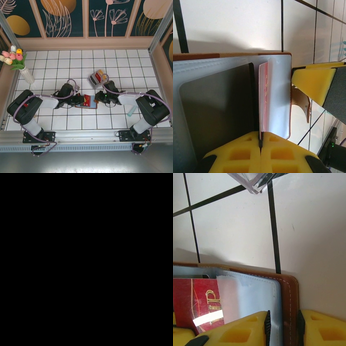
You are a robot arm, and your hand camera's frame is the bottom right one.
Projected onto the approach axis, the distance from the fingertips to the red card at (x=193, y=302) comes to 3 cm.
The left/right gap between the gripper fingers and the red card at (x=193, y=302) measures 7 cm to the left.
